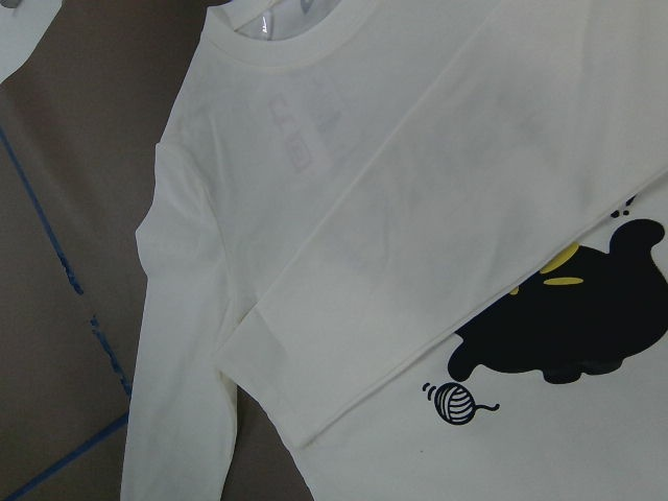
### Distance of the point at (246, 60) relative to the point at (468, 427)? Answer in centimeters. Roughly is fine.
35 cm

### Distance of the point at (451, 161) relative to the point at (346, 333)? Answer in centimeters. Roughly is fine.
16 cm

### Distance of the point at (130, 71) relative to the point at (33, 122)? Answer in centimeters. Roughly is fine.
17 cm

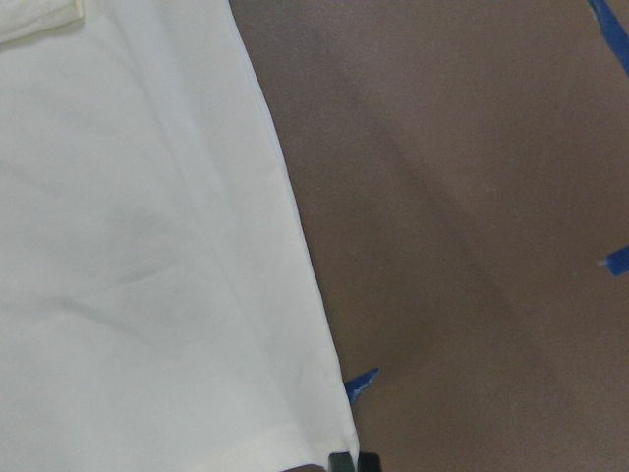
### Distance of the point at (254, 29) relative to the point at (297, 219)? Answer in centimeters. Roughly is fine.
11 cm

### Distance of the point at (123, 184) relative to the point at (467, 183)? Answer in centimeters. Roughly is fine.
18 cm

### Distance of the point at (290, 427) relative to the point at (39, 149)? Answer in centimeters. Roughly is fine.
20 cm

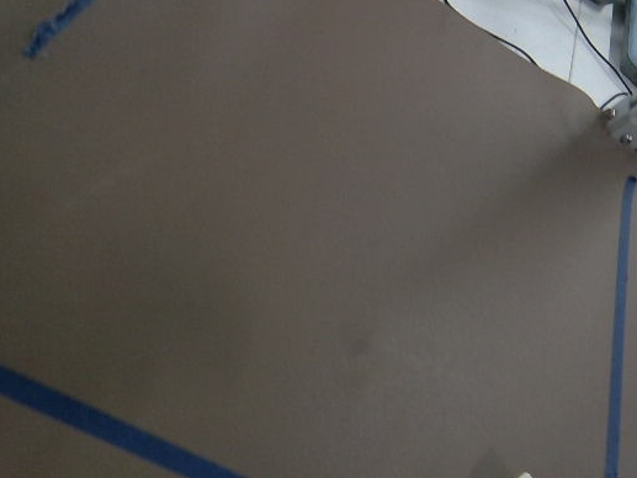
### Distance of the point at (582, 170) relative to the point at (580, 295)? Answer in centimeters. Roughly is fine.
11 cm

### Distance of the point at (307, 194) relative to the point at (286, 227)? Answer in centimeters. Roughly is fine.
3 cm

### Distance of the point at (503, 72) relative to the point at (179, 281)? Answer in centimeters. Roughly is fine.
32 cm

